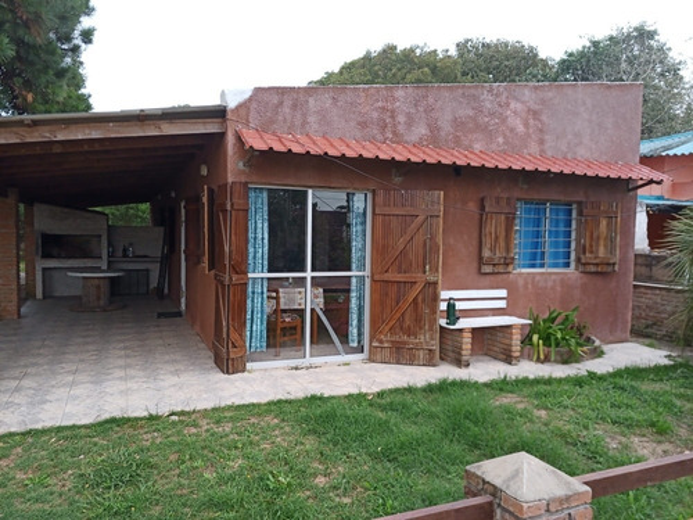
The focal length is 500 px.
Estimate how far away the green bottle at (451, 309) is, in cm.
693.0
